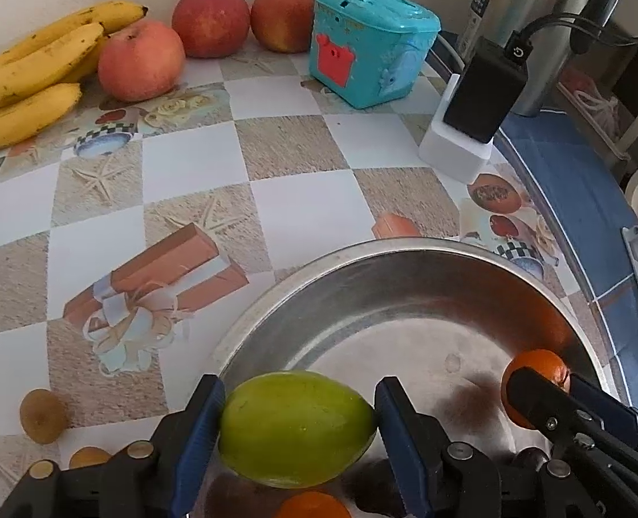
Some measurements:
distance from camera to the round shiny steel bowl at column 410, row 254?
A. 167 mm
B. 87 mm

A

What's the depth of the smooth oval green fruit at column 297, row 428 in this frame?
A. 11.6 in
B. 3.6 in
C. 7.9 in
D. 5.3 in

B

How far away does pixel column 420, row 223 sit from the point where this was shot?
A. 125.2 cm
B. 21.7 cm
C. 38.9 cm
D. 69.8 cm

B

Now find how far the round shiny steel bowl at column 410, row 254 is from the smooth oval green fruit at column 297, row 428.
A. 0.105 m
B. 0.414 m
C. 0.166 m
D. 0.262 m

A

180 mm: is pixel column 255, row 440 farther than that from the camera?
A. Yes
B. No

B

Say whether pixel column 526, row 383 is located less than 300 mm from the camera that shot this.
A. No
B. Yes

B

